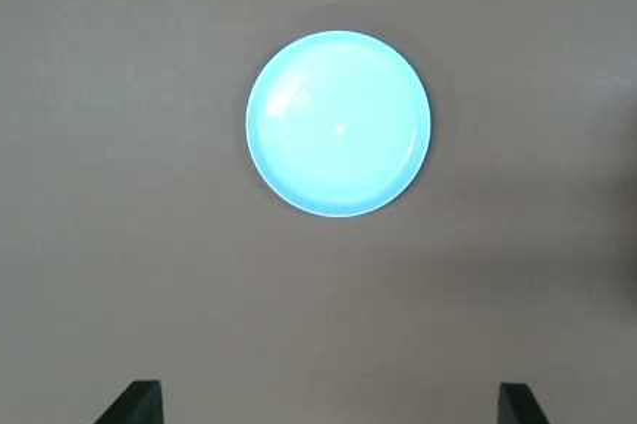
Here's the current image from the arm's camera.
Prompt: After a 1 m push forward along its pointing axis, is the end effector still shy of the light blue plate at pixel 336,106? Reply YES or NO.
Response: NO.

Prompt: For alignment with the light blue plate at pixel 336,106, how much vertical motion in the tool frame does the gripper need? Give it in m.
Response: 0.121 m up.

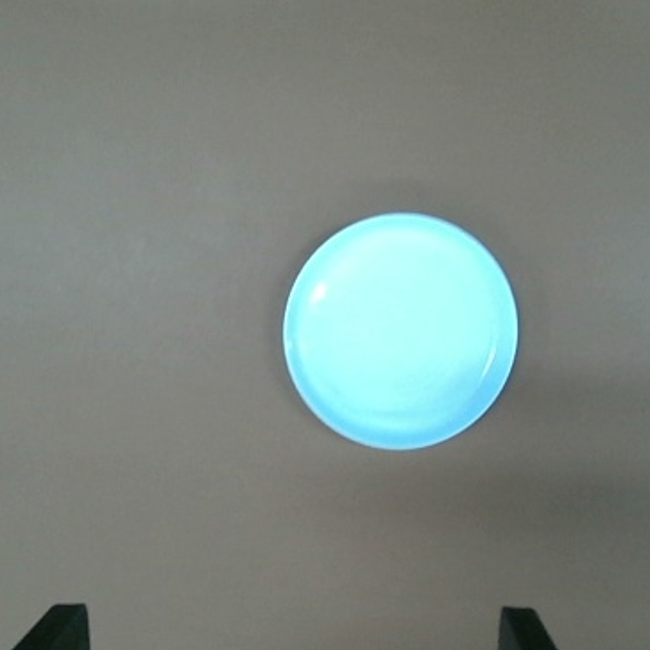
Prompt: After a 0.2 m push forward along its pointing axis, is the end effector still shy of the light blue plate at pixel 400,317? Reply YES or NO.
Response: YES.

Prompt: For alignment with the light blue plate at pixel 400,317, how much vertical motion in the tool frame does the gripper need? Give it in m.
Response: 0.080 m up.

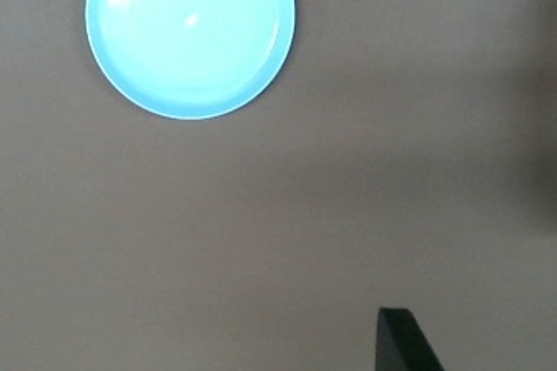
Prompt: After a 0.29 m push forward along its pointing axis, is the end effector still shy of the light blue plate at pixel 190,9? Reply YES or NO.
Response: YES.

Prompt: For alignment with the light blue plate at pixel 190,9, how much vertical motion in the tool frame does the gripper need? Give it in m.
Response: 0.107 m up.

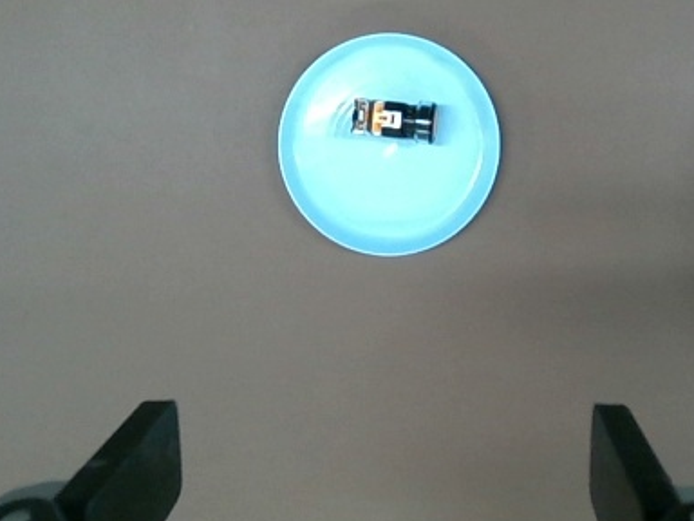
Prompt: After a 0.2 m push forward along its pointing axis, is the end effector still shy of the blue plate at pixel 380,196? Reply YES or NO.
Response: YES.

Prompt: For alignment with the blue plate at pixel 380,196, how much vertical motion in the tool frame does the gripper need? Give it in m.
Response: 0.008 m up.

